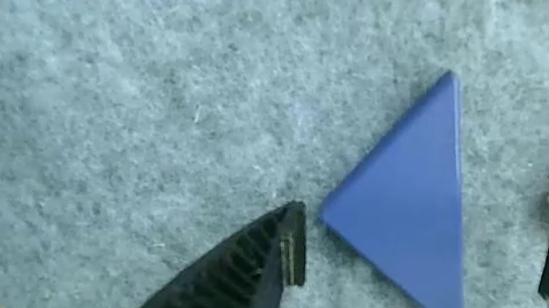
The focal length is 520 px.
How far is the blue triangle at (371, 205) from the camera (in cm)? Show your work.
True size ~ 3.3 cm
Edge pixels: (320, 206), (460, 204)
Apparent size = sqrt((460 - 320)**2 + (206 - 204)**2) = 140 px
Depth = focal length * true size / apparent size = 520 * 3.3 / 140 = 12.3 cm
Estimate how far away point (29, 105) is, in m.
0.132
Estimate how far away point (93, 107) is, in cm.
13.1
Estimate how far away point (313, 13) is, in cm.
12.3
